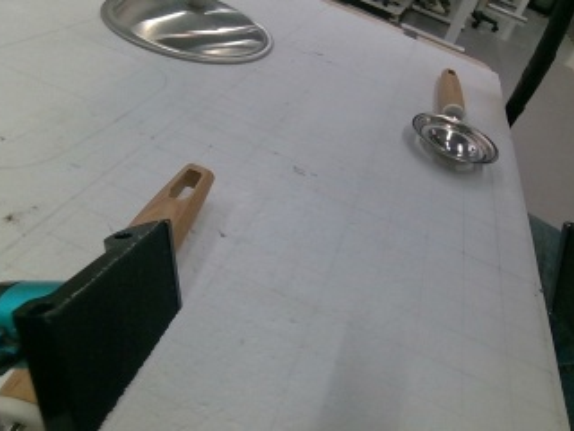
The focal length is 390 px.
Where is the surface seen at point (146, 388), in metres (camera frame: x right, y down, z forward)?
(-0.049, 0.060, 0.141)

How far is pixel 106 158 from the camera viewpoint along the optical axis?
220mm

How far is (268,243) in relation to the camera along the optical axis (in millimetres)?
200

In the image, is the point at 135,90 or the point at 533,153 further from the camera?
the point at 533,153

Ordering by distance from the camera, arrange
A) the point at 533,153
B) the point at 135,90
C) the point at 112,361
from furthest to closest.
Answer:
the point at 533,153 → the point at 135,90 → the point at 112,361

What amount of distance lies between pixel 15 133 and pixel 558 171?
6.494ft

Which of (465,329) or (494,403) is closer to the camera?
(494,403)

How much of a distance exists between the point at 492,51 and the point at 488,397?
326.0 centimetres

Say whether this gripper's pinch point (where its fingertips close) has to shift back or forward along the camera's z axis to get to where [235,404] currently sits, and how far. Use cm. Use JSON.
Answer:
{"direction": "forward", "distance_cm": 3.0}

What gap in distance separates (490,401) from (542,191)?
1634 mm

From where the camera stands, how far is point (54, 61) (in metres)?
0.276

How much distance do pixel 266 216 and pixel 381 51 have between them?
329mm

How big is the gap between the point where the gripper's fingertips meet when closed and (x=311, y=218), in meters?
0.109

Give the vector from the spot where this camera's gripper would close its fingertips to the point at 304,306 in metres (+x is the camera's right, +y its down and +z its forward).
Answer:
(-0.013, 0.034, 0.066)

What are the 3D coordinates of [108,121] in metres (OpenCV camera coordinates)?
(-0.106, -0.056, 0.243)

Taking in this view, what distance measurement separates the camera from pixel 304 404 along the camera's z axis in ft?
0.480

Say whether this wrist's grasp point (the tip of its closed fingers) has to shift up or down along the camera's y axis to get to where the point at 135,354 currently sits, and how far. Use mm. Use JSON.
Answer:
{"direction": "down", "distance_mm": 20}

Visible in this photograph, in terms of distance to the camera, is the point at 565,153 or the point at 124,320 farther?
the point at 565,153

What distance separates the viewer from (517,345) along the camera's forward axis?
0.186m

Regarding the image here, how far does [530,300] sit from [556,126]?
2326 mm

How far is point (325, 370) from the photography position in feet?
0.518

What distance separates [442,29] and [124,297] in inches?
128.33

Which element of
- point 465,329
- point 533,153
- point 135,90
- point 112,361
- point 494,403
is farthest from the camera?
point 533,153

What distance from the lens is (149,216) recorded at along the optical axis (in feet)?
0.566

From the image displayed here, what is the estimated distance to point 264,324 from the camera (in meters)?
0.167

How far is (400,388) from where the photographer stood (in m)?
0.158

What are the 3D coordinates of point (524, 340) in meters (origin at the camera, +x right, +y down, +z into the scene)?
(0.123, 0.065, 0.189)
